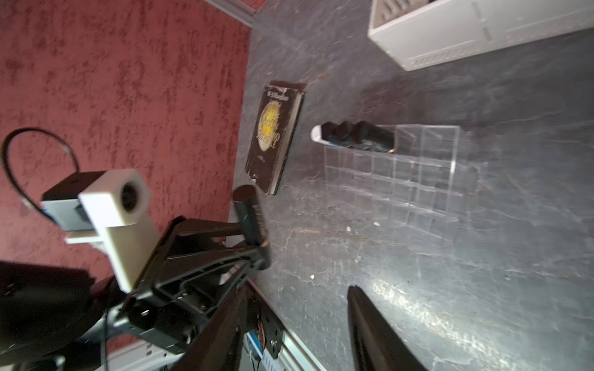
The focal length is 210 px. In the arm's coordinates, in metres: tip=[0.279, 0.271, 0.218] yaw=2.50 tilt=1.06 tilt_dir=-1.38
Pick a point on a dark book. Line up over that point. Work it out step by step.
Dark book: pixel (281, 99)
Spot straight below the gripper: (451, 256)
Offset right in the image: about -0.268 m
Offset up in the image: about 0.270 m
Image right, in the arm's axes = (cos(yaw), sin(yaw)) = (cos(2.50), sin(2.50)) = (-0.801, 0.598)
Image up, in the arm's axes = (-sin(yaw), cos(yaw)) = (-0.598, -0.801)
Move = offset right * image right + offset up * image up = -0.268 * (-0.801, 0.598) + 0.270 * (-0.598, -0.801) = (0.053, -0.377) m
New position = tip + move = (0.279, 0.271) + (0.053, -0.377) = (0.332, -0.106) m
Length of the move = sqrt(0.053^2 + (-0.377)^2) = 0.381 m
Lined up before the move (within 0.02 m)? 0.381 >= 0.02, so no
